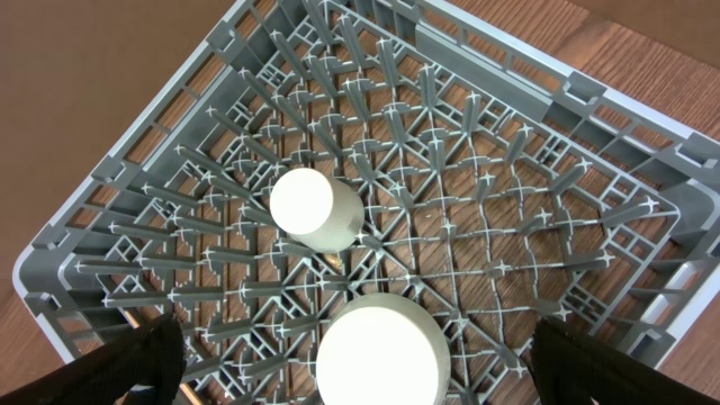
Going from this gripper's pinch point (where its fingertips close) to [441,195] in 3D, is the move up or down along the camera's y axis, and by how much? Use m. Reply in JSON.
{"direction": "up", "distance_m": 0.041}

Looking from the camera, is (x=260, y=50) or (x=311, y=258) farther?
(x=260, y=50)

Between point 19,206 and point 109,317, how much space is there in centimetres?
17.8

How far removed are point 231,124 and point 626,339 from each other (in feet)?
1.411

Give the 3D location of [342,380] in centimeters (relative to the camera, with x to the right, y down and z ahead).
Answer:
(-1.1, 14.2, 28.7)

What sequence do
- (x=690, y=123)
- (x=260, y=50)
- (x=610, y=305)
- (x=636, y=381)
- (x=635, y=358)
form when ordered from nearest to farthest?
(x=636, y=381), (x=635, y=358), (x=610, y=305), (x=690, y=123), (x=260, y=50)

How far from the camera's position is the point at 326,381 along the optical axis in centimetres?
29.0

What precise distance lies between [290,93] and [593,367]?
0.421 metres

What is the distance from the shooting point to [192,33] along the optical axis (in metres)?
0.475

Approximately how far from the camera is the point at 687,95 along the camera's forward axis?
1.194 ft

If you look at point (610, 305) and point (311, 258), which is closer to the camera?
point (610, 305)

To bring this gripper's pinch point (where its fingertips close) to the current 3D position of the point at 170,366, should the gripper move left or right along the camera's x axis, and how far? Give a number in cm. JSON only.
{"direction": "left", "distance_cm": 4.5}

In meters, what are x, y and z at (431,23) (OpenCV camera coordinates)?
(0.079, -0.188, 0.384)

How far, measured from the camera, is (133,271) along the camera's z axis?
43.4 centimetres

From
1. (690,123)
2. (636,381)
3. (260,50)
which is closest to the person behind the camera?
(636,381)

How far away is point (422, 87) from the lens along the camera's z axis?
1.235 ft

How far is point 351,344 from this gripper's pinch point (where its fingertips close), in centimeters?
21.3

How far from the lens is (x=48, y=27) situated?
0.356m

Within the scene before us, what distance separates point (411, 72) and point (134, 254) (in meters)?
0.407

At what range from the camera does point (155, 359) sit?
82 mm

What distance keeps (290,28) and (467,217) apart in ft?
1.053

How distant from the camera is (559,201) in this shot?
13.83 inches

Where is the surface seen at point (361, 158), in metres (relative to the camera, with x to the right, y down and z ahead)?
(0.005, -0.041, 0.348)

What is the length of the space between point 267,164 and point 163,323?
0.365 meters

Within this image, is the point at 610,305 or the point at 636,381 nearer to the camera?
the point at 636,381

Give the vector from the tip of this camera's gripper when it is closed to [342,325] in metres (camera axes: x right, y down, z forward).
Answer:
(-0.011, 0.067, 0.203)

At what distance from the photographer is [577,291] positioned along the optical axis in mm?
337
